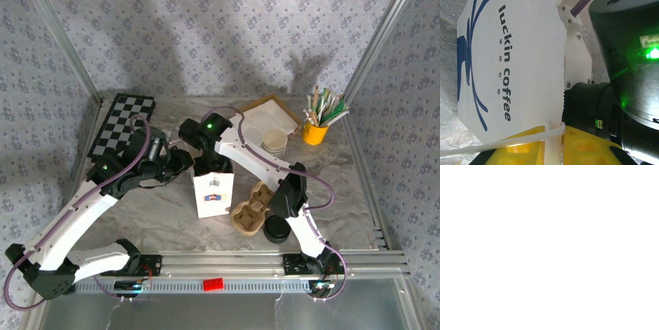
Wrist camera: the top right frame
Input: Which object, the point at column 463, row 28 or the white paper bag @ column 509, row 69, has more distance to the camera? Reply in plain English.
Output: Depth comparison of the point at column 463, row 28 and the white paper bag @ column 509, row 69: the farther is the point at column 463, row 28.
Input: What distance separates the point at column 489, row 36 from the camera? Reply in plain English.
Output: The range from the camera to the point at column 489, row 36 is 16.3 centimetres.
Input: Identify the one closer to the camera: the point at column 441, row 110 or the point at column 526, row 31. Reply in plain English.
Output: Comparing the point at column 441, row 110 and the point at column 526, row 31, the smaller distance from the camera belongs to the point at column 526, row 31.
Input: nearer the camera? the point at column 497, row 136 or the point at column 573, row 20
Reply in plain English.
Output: Between the point at column 497, row 136 and the point at column 573, row 20, the one more in the foreground is the point at column 573, row 20.
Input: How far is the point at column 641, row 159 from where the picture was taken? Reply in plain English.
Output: The distance between the camera and the point at column 641, row 159 comes out to 9.2 centimetres.
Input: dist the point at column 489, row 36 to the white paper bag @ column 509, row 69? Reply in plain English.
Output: distance from the point at column 489, row 36 to the white paper bag @ column 509, row 69 is roughly 6.2 centimetres
